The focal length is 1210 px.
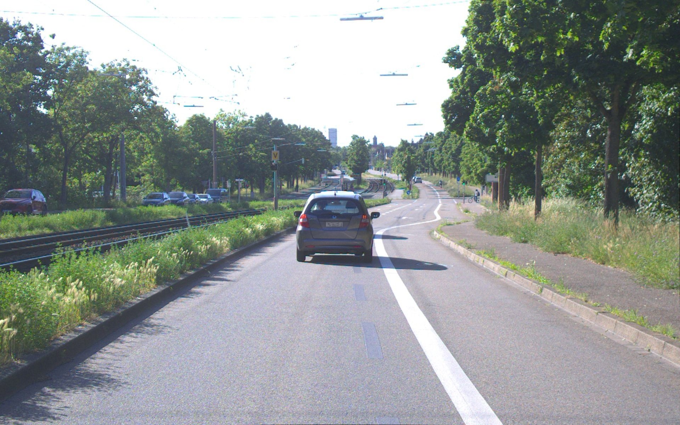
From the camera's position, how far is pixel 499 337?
12898 mm

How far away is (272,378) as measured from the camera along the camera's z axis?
9968mm

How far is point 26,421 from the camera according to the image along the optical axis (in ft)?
26.1

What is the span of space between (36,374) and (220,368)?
1609 mm

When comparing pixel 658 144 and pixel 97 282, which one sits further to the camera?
pixel 658 144

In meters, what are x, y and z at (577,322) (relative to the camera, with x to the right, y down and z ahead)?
(2.94, 1.39, 14.87)

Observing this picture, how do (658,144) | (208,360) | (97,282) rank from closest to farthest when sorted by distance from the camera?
(208,360) < (97,282) < (658,144)

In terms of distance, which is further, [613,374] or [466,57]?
[466,57]

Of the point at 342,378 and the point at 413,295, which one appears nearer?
the point at 342,378

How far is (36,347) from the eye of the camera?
10.2 metres

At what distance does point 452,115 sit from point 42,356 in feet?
142

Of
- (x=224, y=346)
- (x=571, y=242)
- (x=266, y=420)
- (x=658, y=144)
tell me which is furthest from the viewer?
(x=658, y=144)

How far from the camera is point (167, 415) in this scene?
827 cm

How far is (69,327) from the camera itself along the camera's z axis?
11372 millimetres

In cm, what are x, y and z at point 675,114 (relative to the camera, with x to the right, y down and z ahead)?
(989, -271, 3554)

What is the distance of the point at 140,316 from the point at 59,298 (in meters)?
3.34

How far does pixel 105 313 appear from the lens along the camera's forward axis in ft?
43.0

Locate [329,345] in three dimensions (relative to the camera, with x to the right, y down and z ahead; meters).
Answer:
(-0.08, 1.35, 12.01)

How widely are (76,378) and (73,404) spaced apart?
46.1 inches

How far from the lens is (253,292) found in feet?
59.3

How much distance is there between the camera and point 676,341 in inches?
463

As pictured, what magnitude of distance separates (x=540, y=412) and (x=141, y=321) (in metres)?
6.53

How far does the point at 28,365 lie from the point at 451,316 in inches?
266
